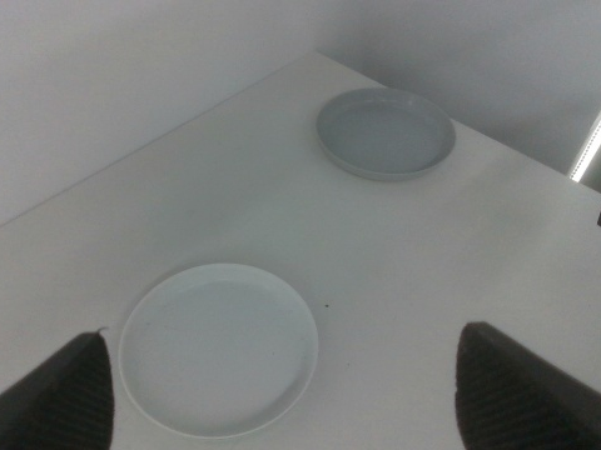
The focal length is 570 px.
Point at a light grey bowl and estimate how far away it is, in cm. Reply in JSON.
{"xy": [385, 130], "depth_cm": 77.1}
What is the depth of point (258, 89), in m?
0.86
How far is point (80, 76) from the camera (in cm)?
63.9
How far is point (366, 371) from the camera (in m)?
0.55
